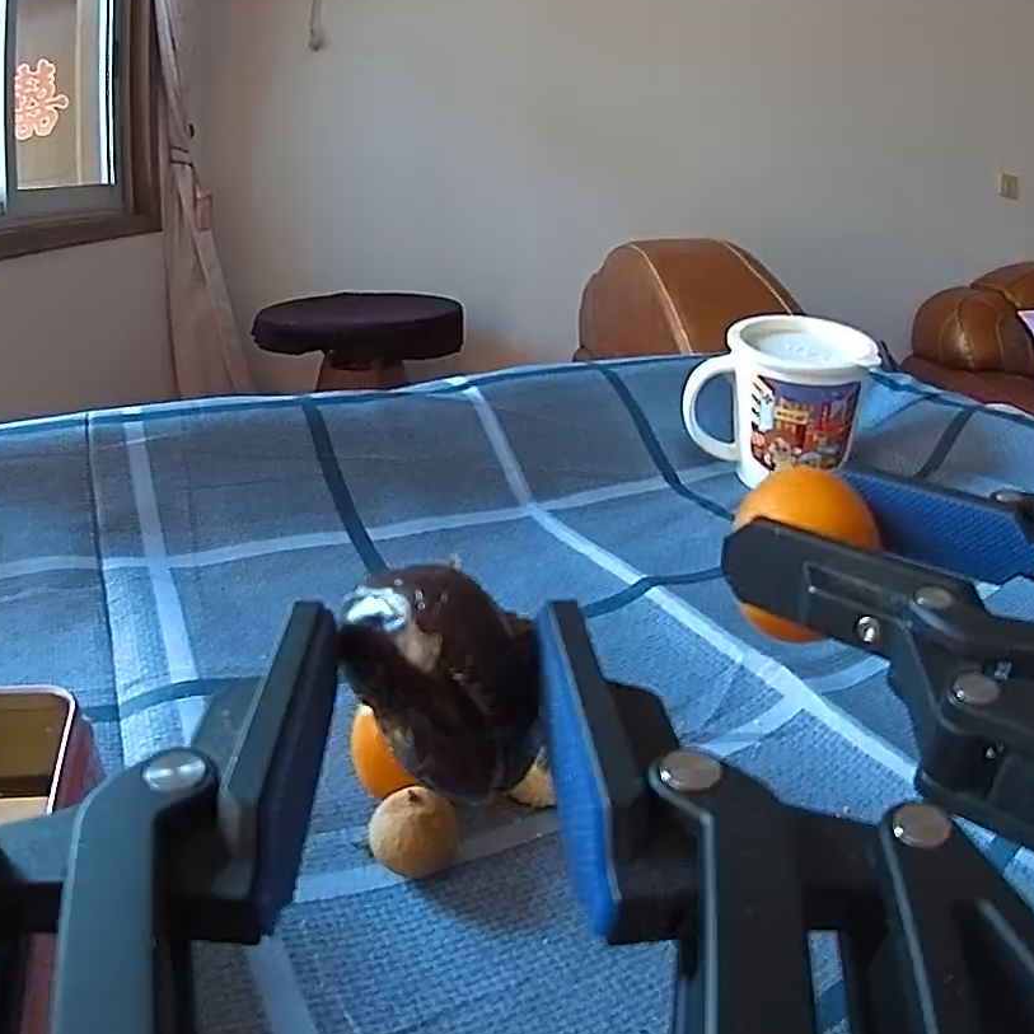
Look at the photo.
**If this picture were rotated 180 degrees, would the small round tan fruit at pixel x=416, y=833 end up to the left or right of the printed white mug?**
right

**If the camera were focused on the printed white mug, would switching to the dark fruit at pixel x=444, y=667 mean focusing nearer?**
yes

**Dragging a cursor across the photo from the right edge to the left edge, which would it pass first, the printed white mug or the dark fruit at pixel x=444, y=667?**
the printed white mug

**If you swept your eyes down from the top edge of the picture, which of the printed white mug or the dark fruit at pixel x=444, y=667 would you come to first?**
the printed white mug

**Which of the dark fruit at pixel x=444, y=667 or the small round tan fruit at pixel x=416, y=833 would a ball rolled straight from the camera at constant speed hit first, if aimed at each in turn?**
the dark fruit

